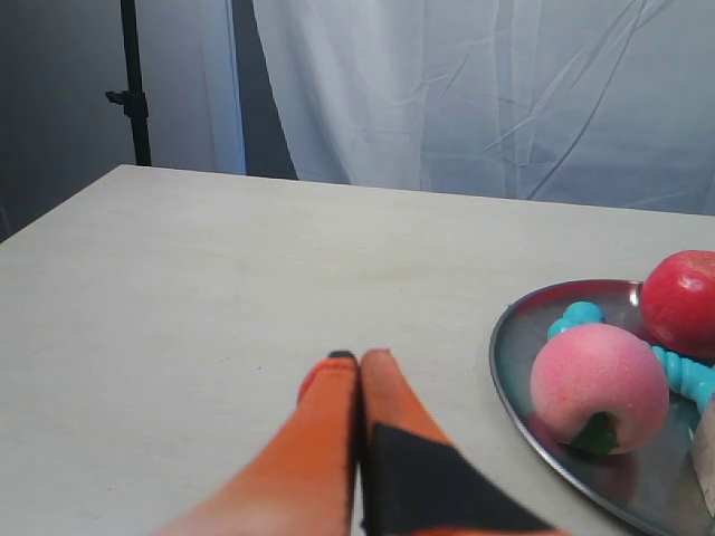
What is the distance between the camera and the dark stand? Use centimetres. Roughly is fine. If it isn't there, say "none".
About 80 centimetres.
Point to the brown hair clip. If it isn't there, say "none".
none
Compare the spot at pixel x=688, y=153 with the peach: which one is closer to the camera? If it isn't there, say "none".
The peach.
